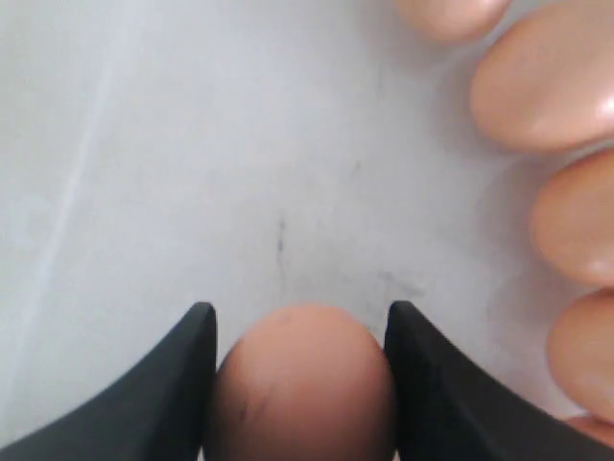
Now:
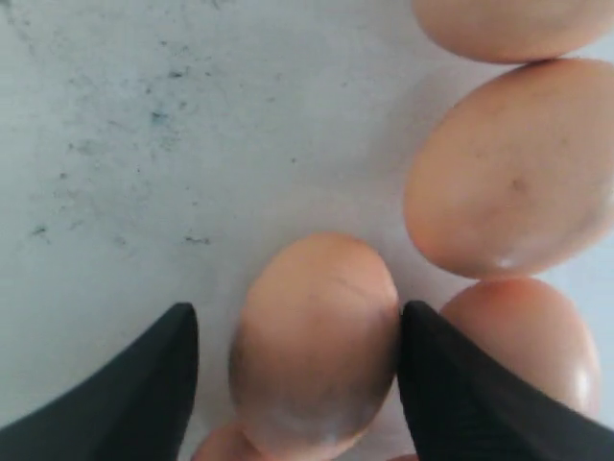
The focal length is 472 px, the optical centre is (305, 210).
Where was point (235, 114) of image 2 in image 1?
hidden
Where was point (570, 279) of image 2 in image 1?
out of view
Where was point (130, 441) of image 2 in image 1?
on the gripper
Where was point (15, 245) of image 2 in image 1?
hidden
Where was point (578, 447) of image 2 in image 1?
on the gripper
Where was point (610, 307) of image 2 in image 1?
out of view
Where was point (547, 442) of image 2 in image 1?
on the gripper
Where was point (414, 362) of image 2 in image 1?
on the gripper
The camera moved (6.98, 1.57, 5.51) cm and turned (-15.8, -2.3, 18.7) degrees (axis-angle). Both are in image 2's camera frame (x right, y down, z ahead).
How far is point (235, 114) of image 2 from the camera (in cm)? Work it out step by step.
Match in image 1: hidden, so can't triangulate
Depth by eye ≈ 13.0 cm
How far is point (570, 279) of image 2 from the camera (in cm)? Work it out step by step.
Match in image 1: out of view, so can't triangulate
Depth by eye ≈ 15.0 cm
